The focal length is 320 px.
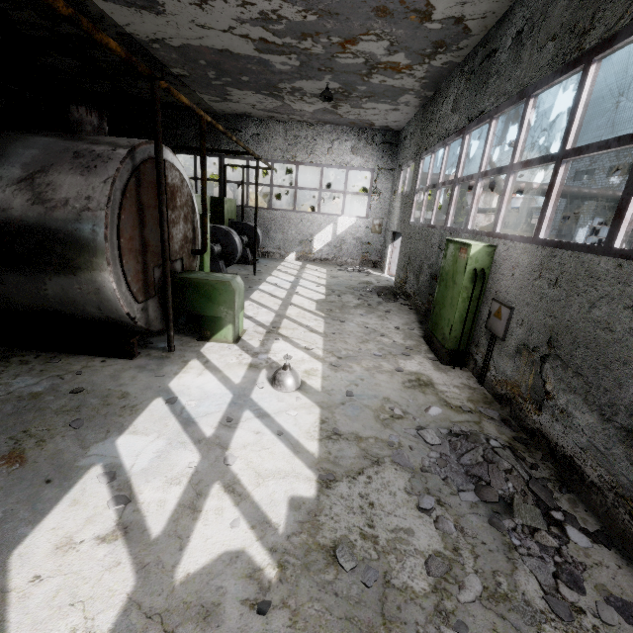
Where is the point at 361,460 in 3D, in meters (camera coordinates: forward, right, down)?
(3.83, 0.54, 1.74)

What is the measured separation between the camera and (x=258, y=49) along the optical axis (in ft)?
29.1

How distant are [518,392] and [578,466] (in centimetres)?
131

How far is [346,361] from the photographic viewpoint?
6.34 metres

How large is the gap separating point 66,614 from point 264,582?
53.6 inches

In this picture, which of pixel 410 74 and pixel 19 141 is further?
pixel 410 74

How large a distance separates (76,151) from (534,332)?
293 inches

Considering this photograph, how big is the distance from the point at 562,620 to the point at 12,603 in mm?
4050

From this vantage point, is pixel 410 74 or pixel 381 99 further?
pixel 381 99

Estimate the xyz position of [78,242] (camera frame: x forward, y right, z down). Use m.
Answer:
(4.68, -3.52, -1.09)

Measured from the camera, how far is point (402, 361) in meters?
6.57

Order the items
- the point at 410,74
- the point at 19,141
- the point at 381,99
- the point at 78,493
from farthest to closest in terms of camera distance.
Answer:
the point at 381,99
the point at 410,74
the point at 19,141
the point at 78,493

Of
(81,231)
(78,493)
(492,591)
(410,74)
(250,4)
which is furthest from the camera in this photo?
(410,74)

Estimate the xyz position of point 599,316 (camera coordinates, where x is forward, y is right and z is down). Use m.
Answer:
(3.55, 3.18, 0.01)

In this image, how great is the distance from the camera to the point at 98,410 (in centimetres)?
426

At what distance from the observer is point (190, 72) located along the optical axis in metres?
10.9

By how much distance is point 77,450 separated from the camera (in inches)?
141

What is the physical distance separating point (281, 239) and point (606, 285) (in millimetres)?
15618

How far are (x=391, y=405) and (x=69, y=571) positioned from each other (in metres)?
4.06

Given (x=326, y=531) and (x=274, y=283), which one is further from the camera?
(x=274, y=283)

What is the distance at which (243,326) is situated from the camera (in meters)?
7.63

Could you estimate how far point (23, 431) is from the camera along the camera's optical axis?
3789 mm

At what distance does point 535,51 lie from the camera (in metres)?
5.22
